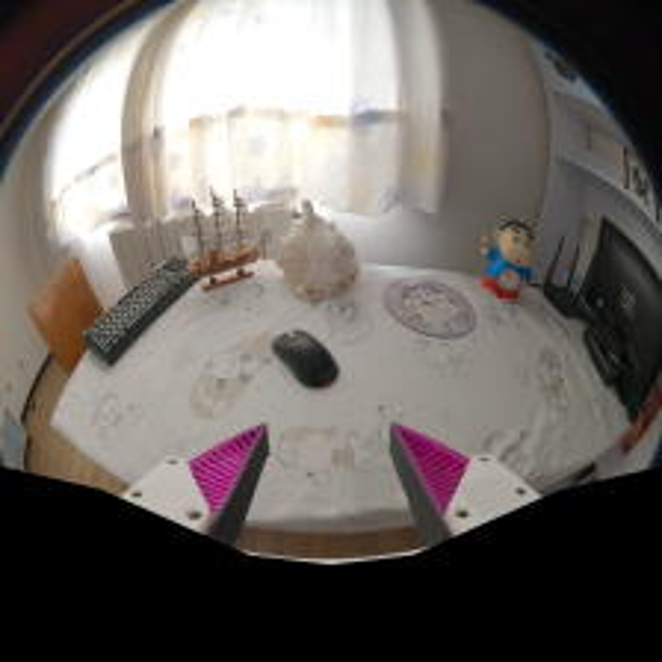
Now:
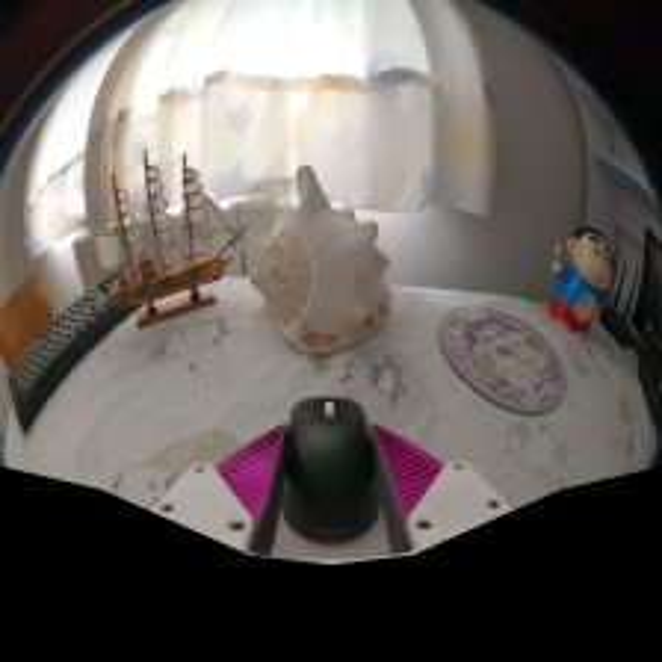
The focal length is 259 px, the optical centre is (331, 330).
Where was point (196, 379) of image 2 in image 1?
[250, 313]
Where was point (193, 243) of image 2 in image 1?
[242, 241]
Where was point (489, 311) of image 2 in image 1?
[425, 280]
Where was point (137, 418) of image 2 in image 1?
[218, 333]
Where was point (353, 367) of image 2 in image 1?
[331, 306]
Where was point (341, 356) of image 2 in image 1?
[326, 300]
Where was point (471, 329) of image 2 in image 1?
[406, 290]
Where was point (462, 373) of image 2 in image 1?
[392, 311]
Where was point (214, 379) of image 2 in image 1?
[260, 313]
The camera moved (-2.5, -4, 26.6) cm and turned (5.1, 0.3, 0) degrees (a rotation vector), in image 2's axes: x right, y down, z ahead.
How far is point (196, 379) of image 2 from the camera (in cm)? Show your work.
In image 1: (250, 313)
Lens distortion: too large to triangulate
Estimated depth: about 24.2 cm
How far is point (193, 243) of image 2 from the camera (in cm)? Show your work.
In image 1: (242, 241)
Lens distortion: too large to triangulate
Estimated depth: about 30.6 cm
